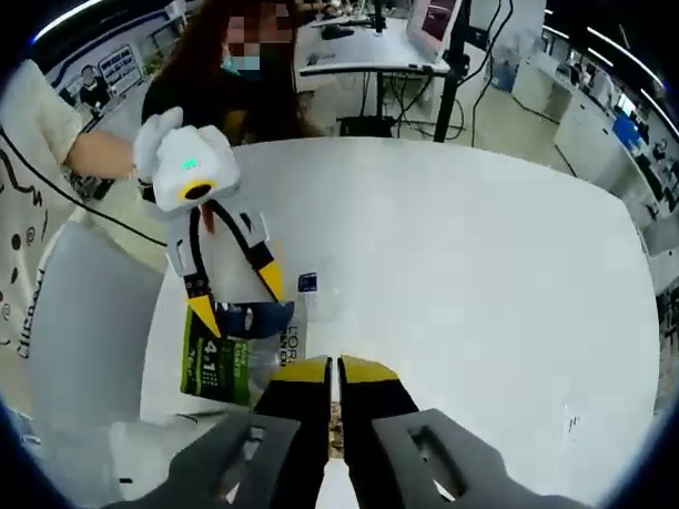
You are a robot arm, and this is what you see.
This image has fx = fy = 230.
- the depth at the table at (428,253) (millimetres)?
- 265 millimetres
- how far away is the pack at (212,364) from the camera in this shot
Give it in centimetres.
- 20.3 centimetres
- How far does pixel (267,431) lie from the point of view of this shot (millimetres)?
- 48 millimetres
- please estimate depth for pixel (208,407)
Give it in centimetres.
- 19.1 centimetres
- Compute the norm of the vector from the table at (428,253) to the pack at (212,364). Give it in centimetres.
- 27.5 centimetres
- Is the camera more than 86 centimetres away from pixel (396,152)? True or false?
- False
